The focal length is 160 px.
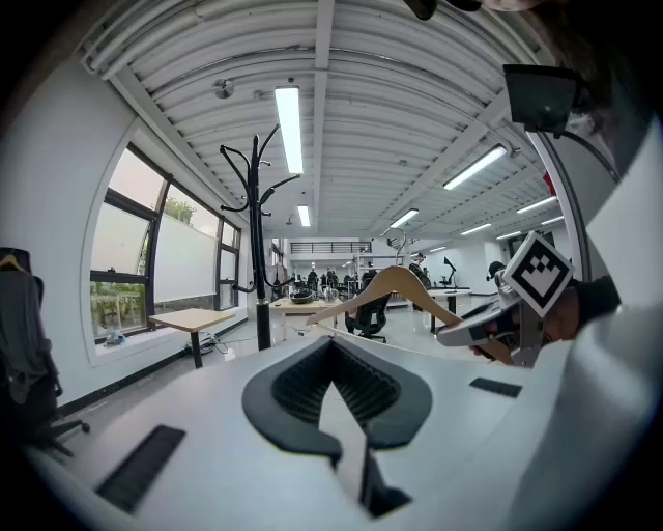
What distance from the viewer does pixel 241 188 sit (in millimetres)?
2623

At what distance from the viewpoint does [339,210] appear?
3815mm

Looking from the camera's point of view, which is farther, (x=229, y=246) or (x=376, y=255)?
(x=376, y=255)

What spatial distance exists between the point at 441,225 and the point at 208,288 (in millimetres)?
6526

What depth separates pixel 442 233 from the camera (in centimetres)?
469.1

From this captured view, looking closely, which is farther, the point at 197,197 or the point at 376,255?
the point at 376,255

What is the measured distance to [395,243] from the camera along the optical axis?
4.530m

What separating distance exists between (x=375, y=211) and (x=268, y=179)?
2682 mm

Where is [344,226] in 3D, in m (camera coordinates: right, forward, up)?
(0.423, 4.538, 1.109)

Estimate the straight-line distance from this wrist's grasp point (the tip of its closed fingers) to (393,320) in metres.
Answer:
3.727

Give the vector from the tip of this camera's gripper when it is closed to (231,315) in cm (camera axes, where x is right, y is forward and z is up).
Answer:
(-93.3, 117.7, -43.4)

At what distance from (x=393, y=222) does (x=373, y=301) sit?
279.1cm

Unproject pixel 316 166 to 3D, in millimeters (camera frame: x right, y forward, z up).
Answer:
(-198, 2046, 1415)

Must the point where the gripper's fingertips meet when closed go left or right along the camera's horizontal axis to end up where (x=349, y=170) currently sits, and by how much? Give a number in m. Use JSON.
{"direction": "right", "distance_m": 0.316}

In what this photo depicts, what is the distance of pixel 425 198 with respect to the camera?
304.8cm

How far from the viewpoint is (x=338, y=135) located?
5.412ft

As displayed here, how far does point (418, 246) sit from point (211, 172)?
5.709 metres

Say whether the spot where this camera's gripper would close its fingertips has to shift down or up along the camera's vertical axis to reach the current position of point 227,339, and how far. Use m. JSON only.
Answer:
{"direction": "down", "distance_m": 1.309}

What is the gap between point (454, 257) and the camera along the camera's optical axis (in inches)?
191.48

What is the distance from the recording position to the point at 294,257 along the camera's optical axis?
4530 millimetres

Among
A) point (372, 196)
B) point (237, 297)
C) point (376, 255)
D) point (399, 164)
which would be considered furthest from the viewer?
point (376, 255)

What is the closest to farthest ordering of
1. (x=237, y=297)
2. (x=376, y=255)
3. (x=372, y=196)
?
1. (x=372, y=196)
2. (x=237, y=297)
3. (x=376, y=255)

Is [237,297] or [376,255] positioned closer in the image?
[237,297]

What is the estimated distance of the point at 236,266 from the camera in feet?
12.287

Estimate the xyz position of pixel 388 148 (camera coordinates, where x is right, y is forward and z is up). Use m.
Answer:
(0.833, 1.843, 1.633)

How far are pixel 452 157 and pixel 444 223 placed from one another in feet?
10.857

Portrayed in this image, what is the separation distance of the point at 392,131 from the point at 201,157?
266.4 centimetres
